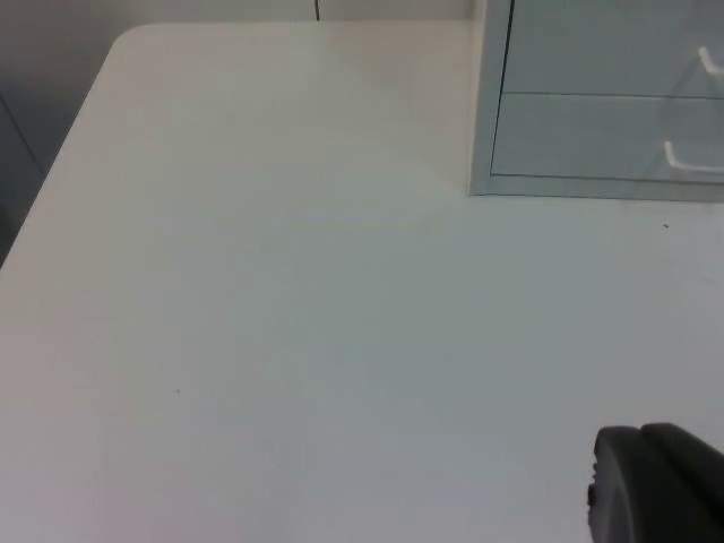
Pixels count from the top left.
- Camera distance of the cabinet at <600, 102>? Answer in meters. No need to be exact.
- 0.49 meters
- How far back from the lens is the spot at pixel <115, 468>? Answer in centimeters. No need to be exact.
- 42 centimeters
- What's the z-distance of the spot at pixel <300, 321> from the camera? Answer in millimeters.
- 490 millimeters
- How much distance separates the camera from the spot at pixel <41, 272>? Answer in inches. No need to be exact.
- 21 inches
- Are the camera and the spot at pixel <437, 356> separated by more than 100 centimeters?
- no
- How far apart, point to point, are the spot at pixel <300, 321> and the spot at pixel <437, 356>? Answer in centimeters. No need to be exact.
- 10 centimeters
